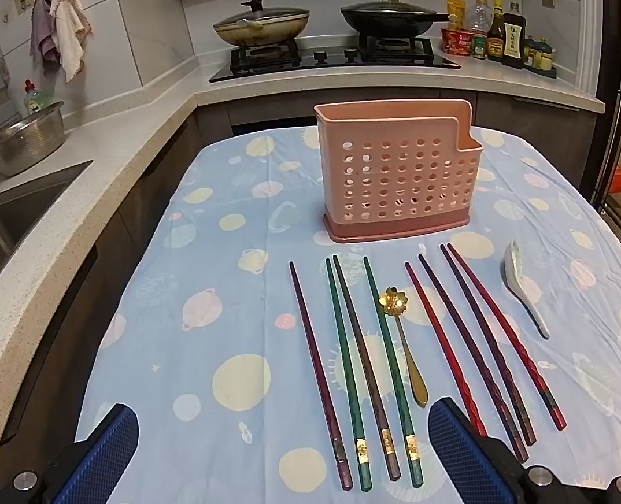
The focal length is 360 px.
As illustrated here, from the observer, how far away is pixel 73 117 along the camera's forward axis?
864 mm

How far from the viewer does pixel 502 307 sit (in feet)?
1.06

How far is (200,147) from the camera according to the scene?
3.219ft

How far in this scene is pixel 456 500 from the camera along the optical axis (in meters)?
0.19

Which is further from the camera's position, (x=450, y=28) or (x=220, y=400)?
(x=450, y=28)

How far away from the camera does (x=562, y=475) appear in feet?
0.61

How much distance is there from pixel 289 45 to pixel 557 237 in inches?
40.34

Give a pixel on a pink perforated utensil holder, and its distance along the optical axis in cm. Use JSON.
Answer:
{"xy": [398, 181], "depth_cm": 36.9}

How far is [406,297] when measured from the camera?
0.33m

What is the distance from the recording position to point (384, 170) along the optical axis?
0.36m

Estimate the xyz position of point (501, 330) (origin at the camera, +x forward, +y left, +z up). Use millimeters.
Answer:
(301, -185, -69)

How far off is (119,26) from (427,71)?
0.85 meters

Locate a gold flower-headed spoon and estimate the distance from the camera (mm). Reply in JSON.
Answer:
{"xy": [404, 340], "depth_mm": 303}

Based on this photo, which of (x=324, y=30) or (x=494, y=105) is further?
(x=324, y=30)

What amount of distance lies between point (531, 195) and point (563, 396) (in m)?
0.34

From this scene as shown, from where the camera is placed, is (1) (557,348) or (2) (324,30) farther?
(2) (324,30)

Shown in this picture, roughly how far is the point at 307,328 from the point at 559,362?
24.9 centimetres

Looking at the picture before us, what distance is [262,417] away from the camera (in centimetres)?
25.5

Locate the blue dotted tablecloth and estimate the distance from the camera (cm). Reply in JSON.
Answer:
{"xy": [222, 329], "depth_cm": 32.4}

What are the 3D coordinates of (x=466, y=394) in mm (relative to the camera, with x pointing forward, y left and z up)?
(252, -129, -110)

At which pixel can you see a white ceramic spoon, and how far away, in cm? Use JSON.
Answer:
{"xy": [514, 274], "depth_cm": 34.5}
